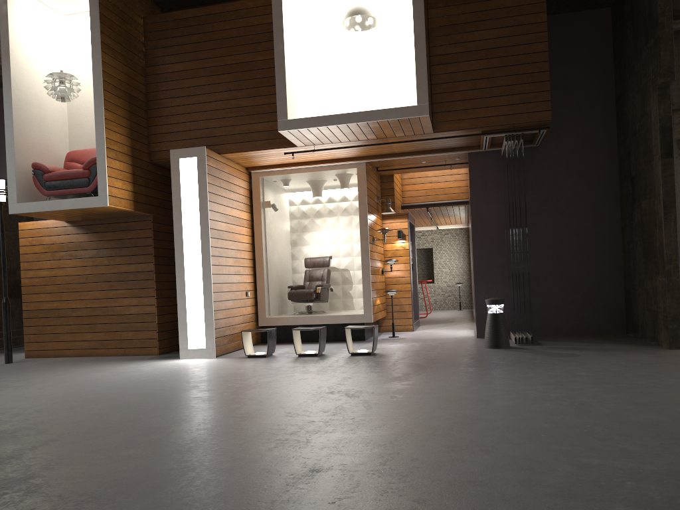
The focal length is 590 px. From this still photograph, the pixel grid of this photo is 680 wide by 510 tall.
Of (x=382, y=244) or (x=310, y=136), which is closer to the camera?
(x=310, y=136)

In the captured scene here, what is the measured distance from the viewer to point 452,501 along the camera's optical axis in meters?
2.62

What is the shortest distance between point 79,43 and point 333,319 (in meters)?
6.13

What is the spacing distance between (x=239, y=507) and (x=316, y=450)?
92 cm

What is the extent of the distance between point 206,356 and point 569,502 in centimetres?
671

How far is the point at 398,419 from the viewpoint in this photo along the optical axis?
166 inches

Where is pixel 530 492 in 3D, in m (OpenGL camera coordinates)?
(0.87, -0.95, -2.68)

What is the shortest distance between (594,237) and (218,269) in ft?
19.1

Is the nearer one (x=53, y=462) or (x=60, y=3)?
(x=53, y=462)

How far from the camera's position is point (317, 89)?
373 inches

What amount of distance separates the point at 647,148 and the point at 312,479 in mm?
6791

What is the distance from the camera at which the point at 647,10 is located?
24.3ft

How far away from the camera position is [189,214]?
28.3ft

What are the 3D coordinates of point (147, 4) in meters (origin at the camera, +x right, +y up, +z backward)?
(-3.09, 4.49, -9.43)

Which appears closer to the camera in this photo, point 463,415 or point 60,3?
point 463,415

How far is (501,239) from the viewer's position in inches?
374

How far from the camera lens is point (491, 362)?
6.83 m

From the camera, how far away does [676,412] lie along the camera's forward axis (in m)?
4.05

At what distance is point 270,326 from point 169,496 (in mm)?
7568

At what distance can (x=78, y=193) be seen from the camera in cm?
846

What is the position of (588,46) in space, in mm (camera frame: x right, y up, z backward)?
(3887, 3713, -9192)

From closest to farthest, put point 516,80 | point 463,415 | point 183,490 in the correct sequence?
point 183,490, point 463,415, point 516,80

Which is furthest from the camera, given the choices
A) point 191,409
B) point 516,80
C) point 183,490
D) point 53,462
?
point 516,80
